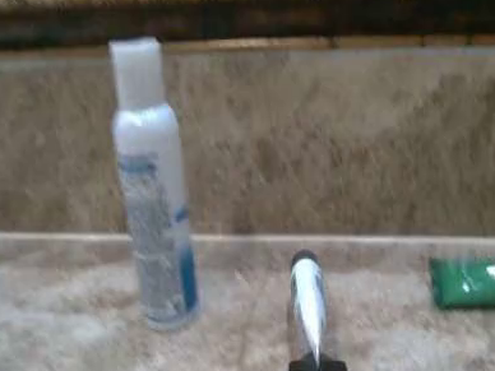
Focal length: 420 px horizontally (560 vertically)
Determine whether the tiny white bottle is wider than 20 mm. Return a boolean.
True
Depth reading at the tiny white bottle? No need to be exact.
250 mm
